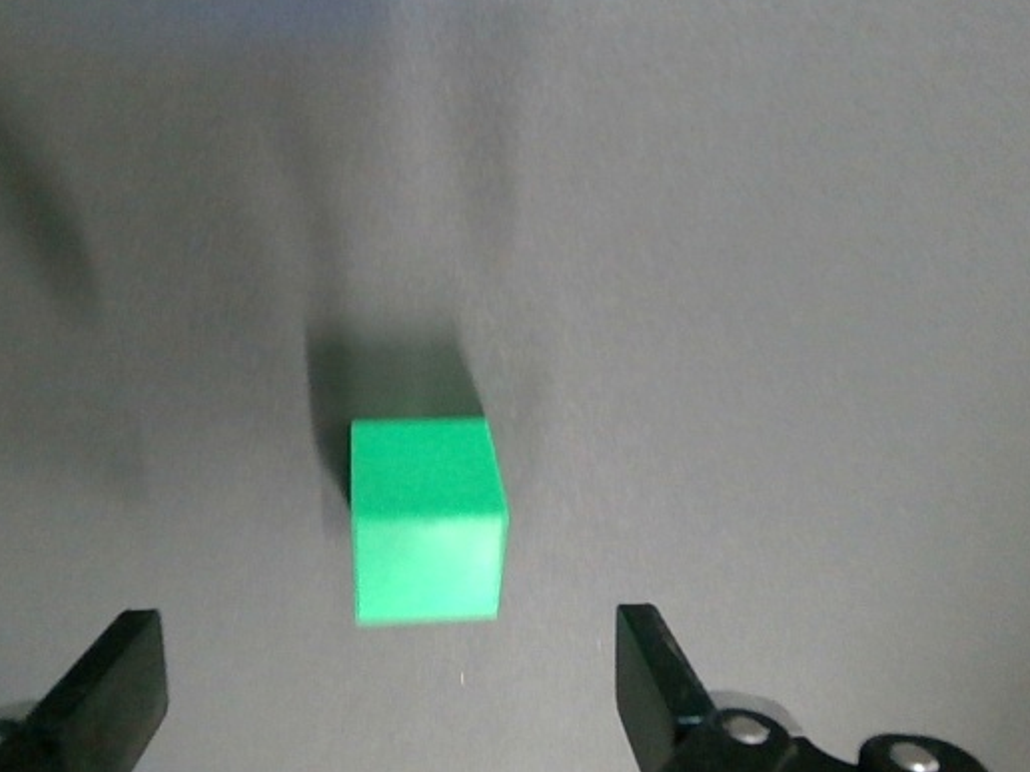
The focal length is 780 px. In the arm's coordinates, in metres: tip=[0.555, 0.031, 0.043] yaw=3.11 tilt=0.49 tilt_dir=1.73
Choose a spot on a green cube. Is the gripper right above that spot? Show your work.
Green cube: at (428, 497)
Where the gripper would land: (388, 592)
Gap right in the picture: about 0.010 m
Gap up in the picture: about 0.021 m
Picture right, in the arm's axes = (cos(yaw), sin(yaw)) = (cos(3.11), sin(3.11)) = (-1.000, 0.032)
Picture up, in the arm's axes = (-sin(yaw), cos(yaw)) = (-0.032, -1.000)
Move = gap right * picture right + gap up * picture up = 0.010 * (-1.000, 0.032) + 0.021 * (-0.032, -1.000) = (-0.011, -0.021) m
New position = tip + move = (0.555, 0.031) + (-0.011, -0.021) = (0.544, 0.010) m
Distance to move = sqrt((-0.011)^2 + (-0.021)^2) = 0.024 m
Lined up (within 0.02 m)? 0.024 >= 0.02, so no
